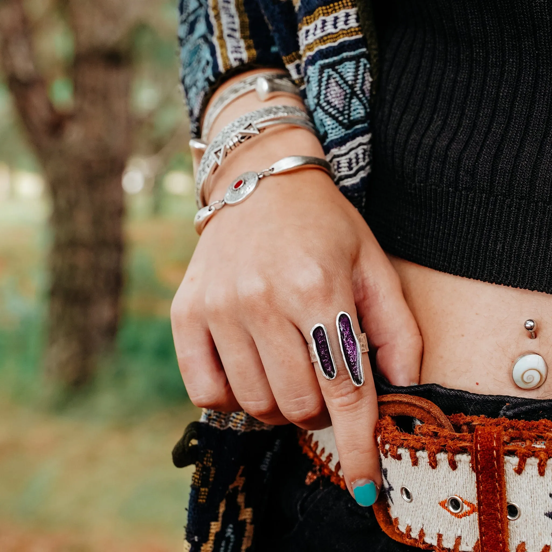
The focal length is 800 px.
Question: I want to know how far the white shell is from the camera. Roughly is fine. Reply in plain English.
Answer: I'd say 326 mm.

Question: depth from camera for the spot at (317,46)
Roughly is fine. Reply in plain English.
Answer: Close to 381 mm.

Question: What's the range from the camera to the double purple stone ring at (345,345)? Roughly is fine. Reply in plain English.
Answer: 320 mm or so.

Question: Tell me the distance between the camera and the silver bangle bracelet at (252,182). Roughly is fine. Reply in plain English.
Answer: That's 353 mm.

Question: how about the spot at (203,280), is it farther than 200 mm from the camera
Answer: yes

Question: Please report the distance between the lens and the oval silver medallion. Roughly is fine. Reply in plain English.
Answer: It's about 355 mm away.

